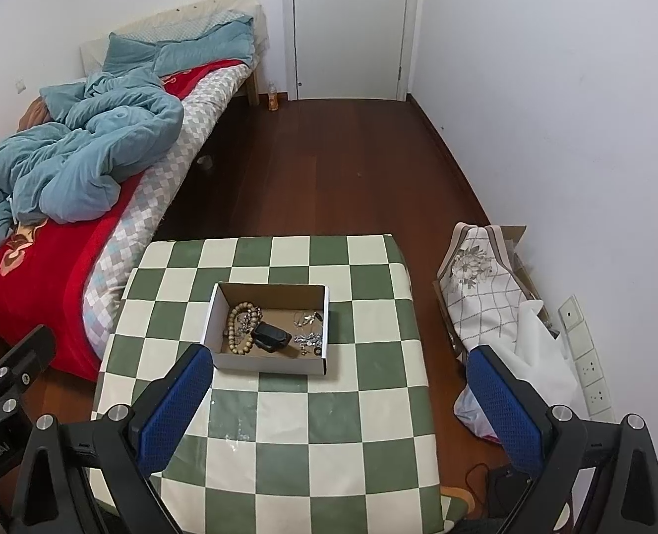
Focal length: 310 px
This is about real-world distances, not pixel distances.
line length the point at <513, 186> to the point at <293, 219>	916 mm
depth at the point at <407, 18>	1597 mm
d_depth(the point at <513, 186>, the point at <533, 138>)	169 mm
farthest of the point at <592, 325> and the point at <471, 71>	the point at <471, 71>
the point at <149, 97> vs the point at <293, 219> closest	the point at <149, 97>
